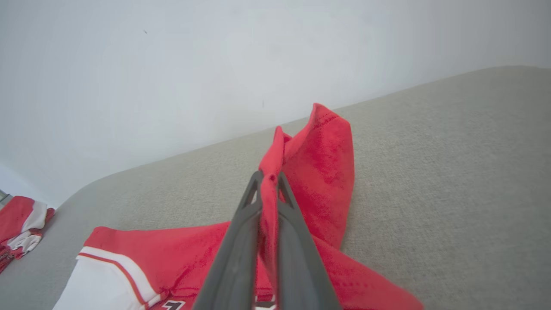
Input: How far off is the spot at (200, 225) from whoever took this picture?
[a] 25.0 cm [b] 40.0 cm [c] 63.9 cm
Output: a
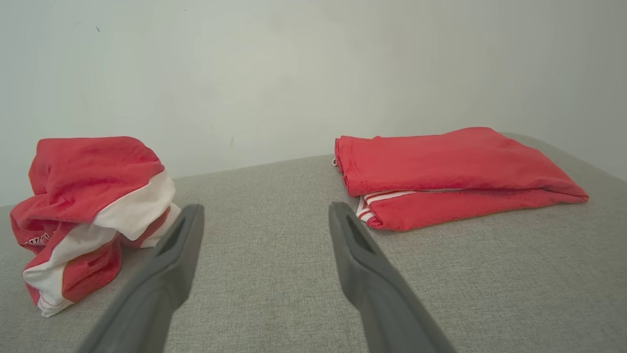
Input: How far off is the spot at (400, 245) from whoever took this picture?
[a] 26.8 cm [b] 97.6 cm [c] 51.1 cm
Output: a
